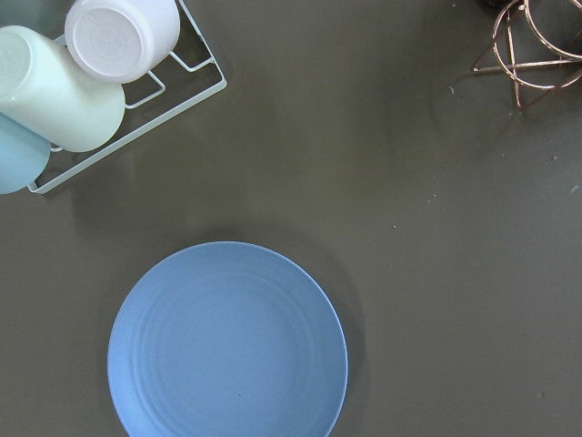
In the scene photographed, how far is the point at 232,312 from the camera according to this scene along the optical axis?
417 mm

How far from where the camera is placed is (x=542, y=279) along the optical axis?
15.83 inches

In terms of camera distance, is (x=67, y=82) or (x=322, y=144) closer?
(x=67, y=82)

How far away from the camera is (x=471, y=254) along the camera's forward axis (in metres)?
0.408

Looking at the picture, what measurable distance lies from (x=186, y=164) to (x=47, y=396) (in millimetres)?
276

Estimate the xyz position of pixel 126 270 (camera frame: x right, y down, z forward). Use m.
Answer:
(-0.168, 0.051, 0.432)

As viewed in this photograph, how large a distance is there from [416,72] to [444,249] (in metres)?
0.178

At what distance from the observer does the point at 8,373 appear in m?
0.434

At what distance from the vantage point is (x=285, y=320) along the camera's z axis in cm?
41.2

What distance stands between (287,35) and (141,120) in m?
0.175

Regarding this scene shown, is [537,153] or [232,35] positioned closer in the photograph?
[537,153]

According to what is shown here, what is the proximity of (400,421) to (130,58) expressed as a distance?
38.7cm

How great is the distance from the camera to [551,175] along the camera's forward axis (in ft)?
1.337

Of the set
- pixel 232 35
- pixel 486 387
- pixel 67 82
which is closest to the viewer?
pixel 67 82

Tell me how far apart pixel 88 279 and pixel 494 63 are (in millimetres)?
463

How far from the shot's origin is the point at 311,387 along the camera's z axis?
406mm

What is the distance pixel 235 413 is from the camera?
41.1 centimetres

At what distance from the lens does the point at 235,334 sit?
416 millimetres

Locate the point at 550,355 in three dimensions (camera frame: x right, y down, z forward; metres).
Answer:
(0.244, 0.127, 0.397)

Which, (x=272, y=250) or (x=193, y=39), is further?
(x=193, y=39)

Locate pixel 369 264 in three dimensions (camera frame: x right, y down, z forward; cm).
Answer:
(7.7, 4.3, 41.4)

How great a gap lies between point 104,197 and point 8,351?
188 millimetres

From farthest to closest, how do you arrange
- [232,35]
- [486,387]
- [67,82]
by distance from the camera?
[232,35] → [486,387] → [67,82]
